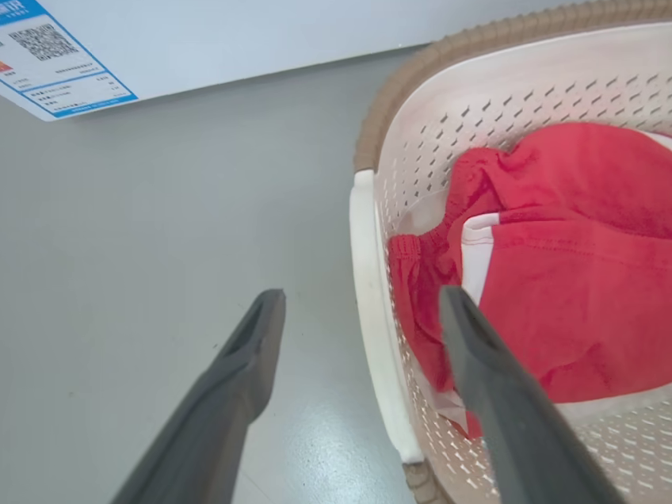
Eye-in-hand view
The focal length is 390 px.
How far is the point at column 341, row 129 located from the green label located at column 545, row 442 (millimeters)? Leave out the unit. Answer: not in the image
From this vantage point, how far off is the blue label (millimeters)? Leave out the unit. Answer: 278
